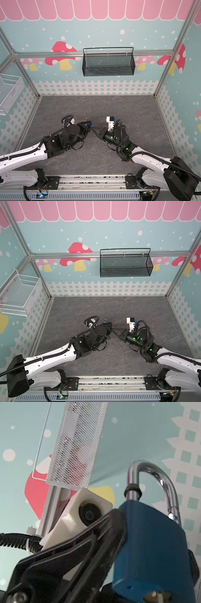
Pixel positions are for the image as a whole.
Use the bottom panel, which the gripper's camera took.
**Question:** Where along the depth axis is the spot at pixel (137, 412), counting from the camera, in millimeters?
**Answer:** 709 mm.

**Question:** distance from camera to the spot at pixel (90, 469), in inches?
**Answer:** 23.1 in.

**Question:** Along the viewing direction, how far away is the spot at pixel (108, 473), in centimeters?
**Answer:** 71.6 cm.

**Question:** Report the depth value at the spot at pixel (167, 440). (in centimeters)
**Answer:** 70.4 cm.

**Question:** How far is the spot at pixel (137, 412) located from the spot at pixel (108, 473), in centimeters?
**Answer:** 18.4 cm.

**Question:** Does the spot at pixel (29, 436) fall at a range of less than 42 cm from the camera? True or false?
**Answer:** False.

